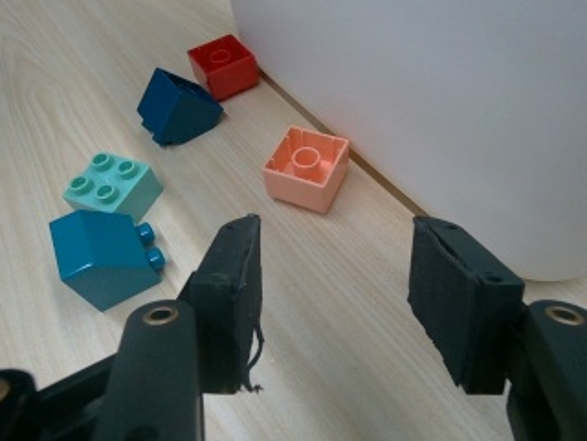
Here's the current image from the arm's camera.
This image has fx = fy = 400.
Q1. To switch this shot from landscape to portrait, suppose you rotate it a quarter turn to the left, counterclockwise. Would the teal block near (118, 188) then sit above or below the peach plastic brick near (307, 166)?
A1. below

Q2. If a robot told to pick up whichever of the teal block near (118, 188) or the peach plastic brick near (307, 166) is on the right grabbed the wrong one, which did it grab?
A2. the teal block

